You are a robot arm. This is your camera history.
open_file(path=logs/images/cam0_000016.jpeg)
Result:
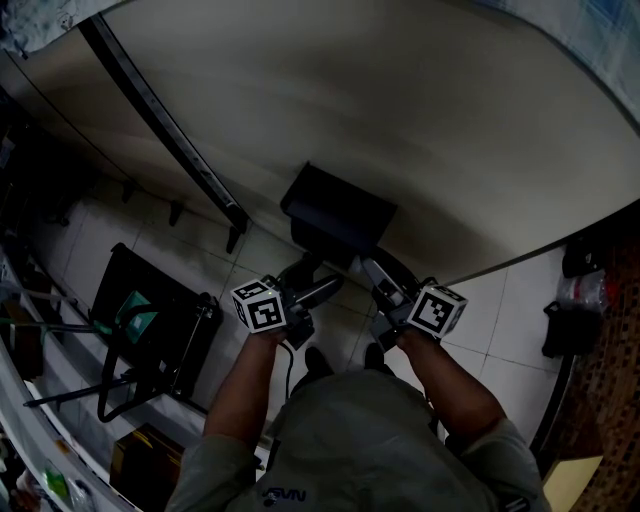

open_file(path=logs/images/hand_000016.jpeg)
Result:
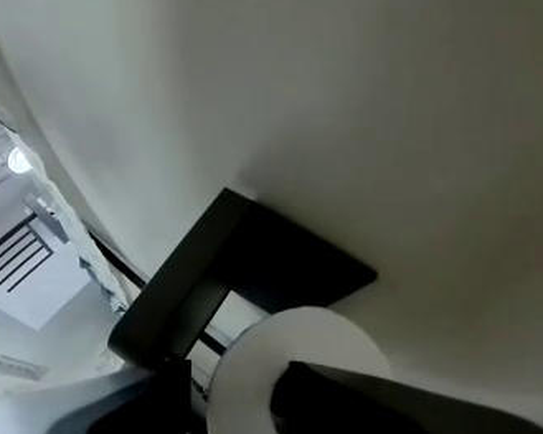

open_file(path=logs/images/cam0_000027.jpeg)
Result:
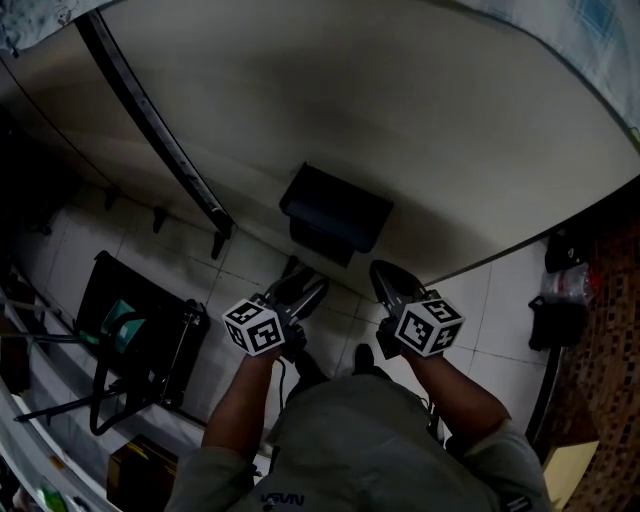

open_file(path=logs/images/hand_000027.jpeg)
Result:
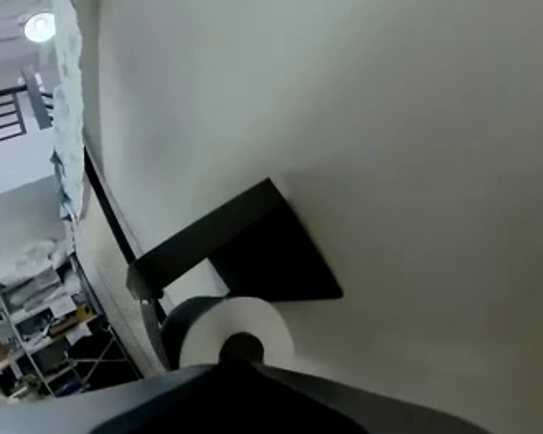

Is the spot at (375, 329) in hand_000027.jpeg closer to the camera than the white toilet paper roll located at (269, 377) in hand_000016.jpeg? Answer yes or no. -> No.
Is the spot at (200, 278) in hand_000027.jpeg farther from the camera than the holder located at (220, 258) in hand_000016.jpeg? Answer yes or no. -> Yes.
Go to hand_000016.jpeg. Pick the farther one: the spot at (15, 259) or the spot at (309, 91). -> The spot at (15, 259).
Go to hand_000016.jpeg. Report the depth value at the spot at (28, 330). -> 1555 millimetres.
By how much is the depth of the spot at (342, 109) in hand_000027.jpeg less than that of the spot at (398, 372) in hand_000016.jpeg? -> 82 millimetres.
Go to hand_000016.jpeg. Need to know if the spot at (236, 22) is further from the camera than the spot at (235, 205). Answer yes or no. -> No.
